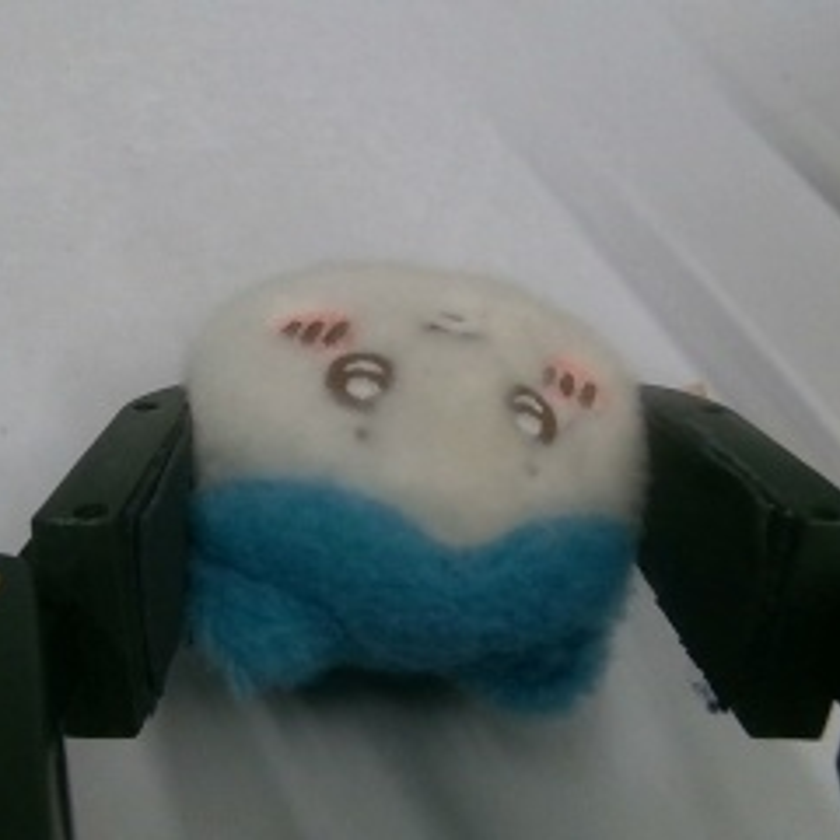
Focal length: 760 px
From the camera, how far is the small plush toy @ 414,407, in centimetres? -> 7.9 cm.
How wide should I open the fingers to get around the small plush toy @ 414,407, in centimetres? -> 4.9 cm.
